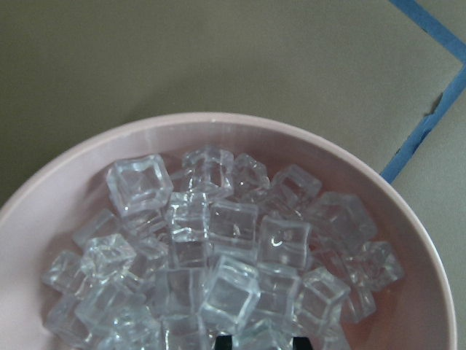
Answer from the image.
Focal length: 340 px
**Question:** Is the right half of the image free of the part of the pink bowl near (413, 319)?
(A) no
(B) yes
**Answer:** (A) no

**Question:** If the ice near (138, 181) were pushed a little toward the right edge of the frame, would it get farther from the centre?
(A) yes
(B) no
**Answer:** (B) no

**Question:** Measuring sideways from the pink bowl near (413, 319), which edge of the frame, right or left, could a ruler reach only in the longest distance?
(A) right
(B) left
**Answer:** (B) left

